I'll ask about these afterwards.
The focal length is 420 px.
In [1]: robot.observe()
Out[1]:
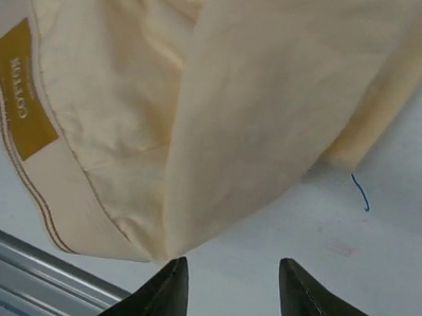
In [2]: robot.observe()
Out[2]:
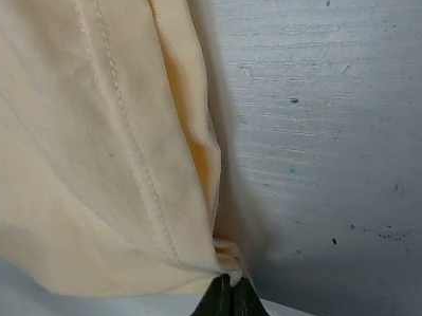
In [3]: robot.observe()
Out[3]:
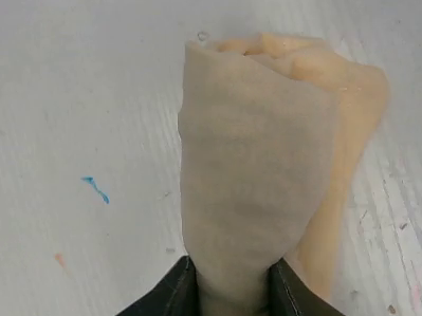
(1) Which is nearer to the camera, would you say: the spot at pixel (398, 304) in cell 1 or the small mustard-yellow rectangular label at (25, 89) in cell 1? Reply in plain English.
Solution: The small mustard-yellow rectangular label at (25, 89) in cell 1 is nearer the lens.
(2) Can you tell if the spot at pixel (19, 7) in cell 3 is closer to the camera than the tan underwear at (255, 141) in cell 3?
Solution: nope
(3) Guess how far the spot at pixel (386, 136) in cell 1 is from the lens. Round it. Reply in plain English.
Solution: It's roughly 18cm from the lens.
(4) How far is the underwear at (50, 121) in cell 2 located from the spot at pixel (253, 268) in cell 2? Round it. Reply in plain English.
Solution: About 8cm.
